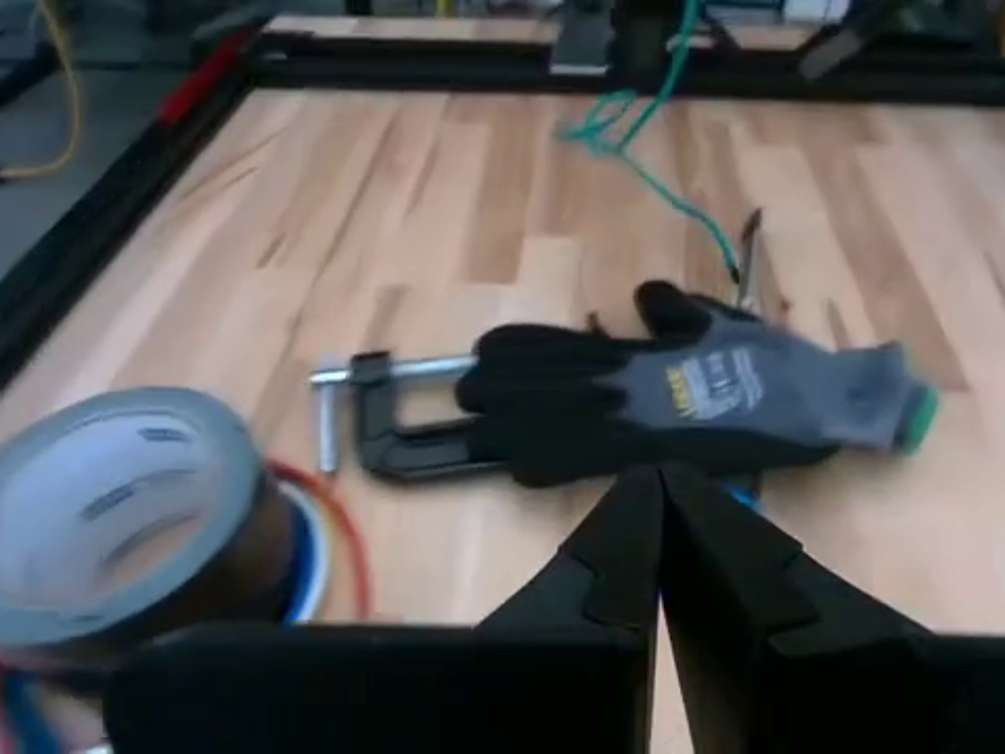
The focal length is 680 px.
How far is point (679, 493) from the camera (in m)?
0.092
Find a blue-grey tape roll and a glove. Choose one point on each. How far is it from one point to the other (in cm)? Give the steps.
Blue-grey tape roll: pixel (107, 541), depth ≈ 27.9 cm
Glove: pixel (723, 396), depth ≈ 32.0 cm
Gap in the image plane ≈ 27.0 cm
Depth gap = 32.0 − 27.9 = 4.1 cm
Total distance = √(gap in the image plane² + depth gap²) = √(27.0² + 4.1²) = 27.3 cm
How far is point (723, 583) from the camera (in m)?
0.069
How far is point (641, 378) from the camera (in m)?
0.333
